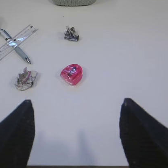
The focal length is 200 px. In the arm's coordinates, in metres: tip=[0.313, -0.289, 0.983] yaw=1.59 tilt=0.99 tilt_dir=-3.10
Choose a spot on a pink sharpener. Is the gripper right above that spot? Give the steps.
Pink sharpener: at (72, 74)
Spot straight below the gripper: (77, 156)
Gap right in the picture ~ -0.007 m
Gap up in the picture ~ 0.143 m
Picture right, in the arm's axes = (cos(yaw), sin(yaw)) = (cos(1.59), sin(1.59)) = (-0.019, 1.000)
Picture up, in the arm's axes = (-sin(yaw), cos(yaw)) = (-1.000, -0.019)
Move = gap right * picture right + gap up * picture up = -0.007 * (-0.019, 1.000) + 0.143 * (-1.000, -0.019) = (-0.143, -0.010) m
New position = tip + move = (0.313, -0.289) + (-0.143, -0.010) = (0.170, -0.299) m
Distance to move = sqrt((-0.143)**2 + (-0.010)**2) = 0.143 m
Lined up (within 0.02 m)? 0.143 >= 0.02, so no
